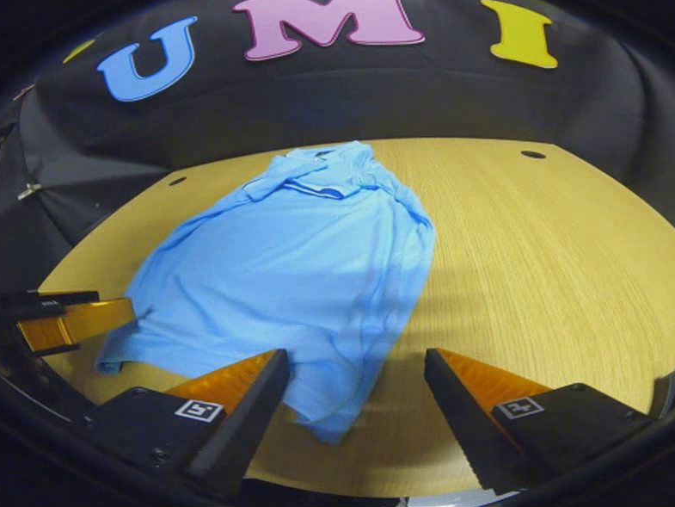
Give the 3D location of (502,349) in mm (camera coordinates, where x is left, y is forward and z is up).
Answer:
(-117, 144, -78)

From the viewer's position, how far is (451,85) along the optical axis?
41.3 cm

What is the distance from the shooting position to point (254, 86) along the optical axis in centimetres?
45.8

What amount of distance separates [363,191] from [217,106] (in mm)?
506

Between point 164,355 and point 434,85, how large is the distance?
27.44 inches

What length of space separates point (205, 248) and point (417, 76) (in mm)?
562

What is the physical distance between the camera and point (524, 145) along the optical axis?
0.487m

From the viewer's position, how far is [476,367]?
0.348 ft

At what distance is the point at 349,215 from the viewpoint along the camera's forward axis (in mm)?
311

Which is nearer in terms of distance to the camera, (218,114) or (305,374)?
(305,374)

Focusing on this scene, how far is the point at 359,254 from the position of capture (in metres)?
0.249

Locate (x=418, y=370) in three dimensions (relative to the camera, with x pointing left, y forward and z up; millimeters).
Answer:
(-53, 150, -88)

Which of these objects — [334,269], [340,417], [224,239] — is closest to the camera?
[340,417]

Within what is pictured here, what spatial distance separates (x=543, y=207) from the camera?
0.269 m

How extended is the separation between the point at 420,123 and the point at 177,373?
0.692 m

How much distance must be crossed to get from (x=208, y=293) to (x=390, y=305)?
17.6cm

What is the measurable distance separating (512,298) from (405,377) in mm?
117

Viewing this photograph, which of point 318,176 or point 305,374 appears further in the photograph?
point 318,176

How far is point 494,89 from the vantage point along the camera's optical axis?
38.3 centimetres

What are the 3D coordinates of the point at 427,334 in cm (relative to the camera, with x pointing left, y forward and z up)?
(-6.4, 17.1, -6.6)

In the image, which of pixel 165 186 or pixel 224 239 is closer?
pixel 224 239

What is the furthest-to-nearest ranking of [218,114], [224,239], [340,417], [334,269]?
[218,114] > [224,239] > [334,269] > [340,417]

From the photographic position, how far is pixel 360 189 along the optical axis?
36.5cm
